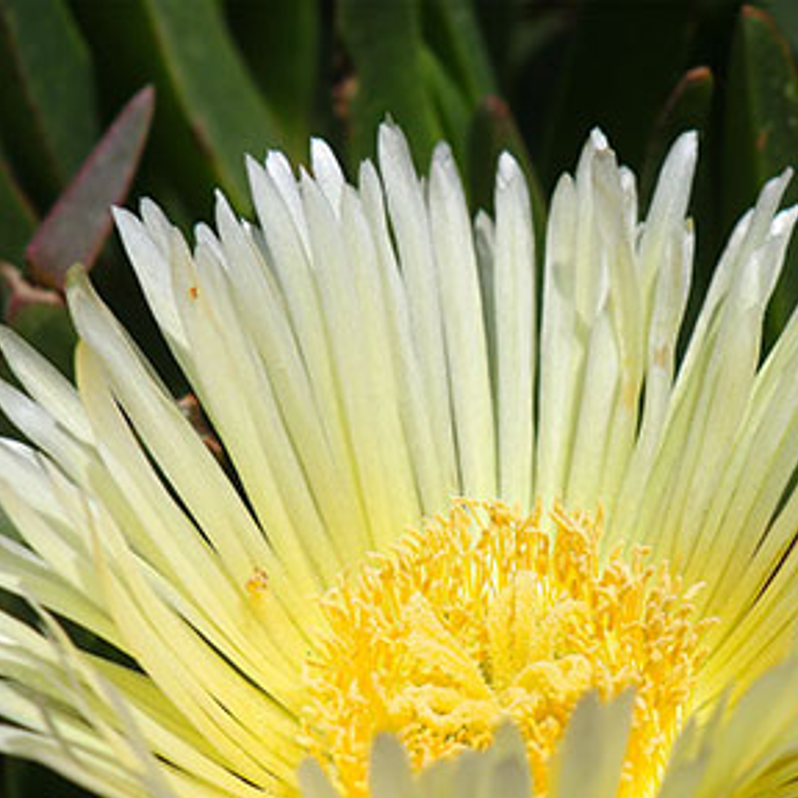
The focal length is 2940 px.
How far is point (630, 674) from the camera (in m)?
0.212
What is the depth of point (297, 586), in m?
0.216
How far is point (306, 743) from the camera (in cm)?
20.9
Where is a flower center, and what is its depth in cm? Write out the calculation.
Location: (500, 644)
Endpoints: (308, 669), (696, 619)
Span in the image = sqrt((696 - 308)^2 + (669 - 619)^2) = 391 px
Real span ≈ 2.9 cm
Depth = focal length * real span / span in the image = 2940 * 2.9 / 391 = 21.8 cm
